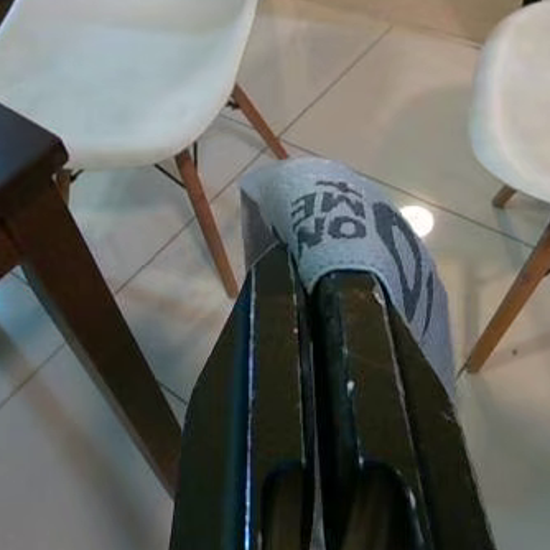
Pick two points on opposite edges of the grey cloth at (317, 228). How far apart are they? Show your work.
Physical span ≈ 4.3 cm
Endpoints: (243, 181), (447, 311)
Span in pixels = √((447 - 243)² + (311 - 181)²) = 242 px
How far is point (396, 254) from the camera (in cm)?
9.9
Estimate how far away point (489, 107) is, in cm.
83.6
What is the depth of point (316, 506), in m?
0.07
